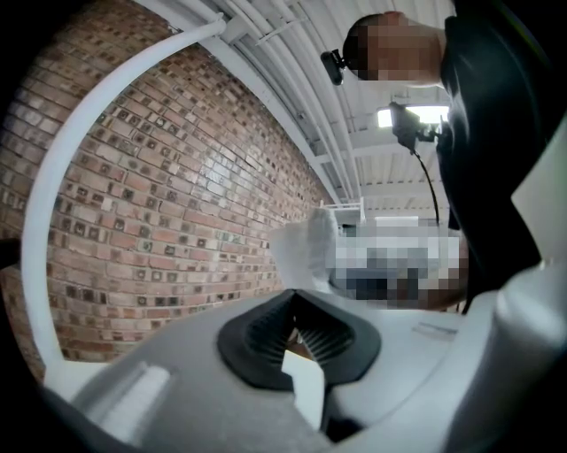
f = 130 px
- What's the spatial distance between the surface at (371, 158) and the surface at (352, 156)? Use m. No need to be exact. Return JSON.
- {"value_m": 0.8}
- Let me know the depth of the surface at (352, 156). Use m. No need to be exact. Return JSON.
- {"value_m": 1.7}
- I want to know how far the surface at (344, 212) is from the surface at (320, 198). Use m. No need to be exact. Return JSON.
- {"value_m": 0.4}
